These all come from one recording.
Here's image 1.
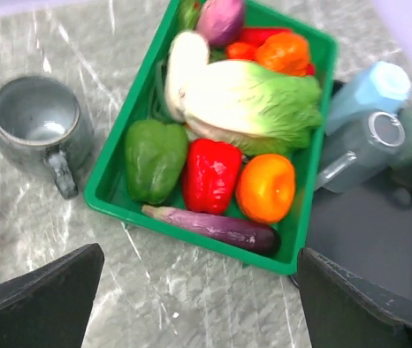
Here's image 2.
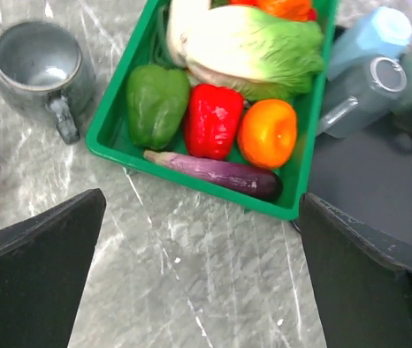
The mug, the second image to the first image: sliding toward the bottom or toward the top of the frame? toward the bottom
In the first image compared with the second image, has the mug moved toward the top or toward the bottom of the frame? toward the bottom
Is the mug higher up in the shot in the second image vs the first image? yes
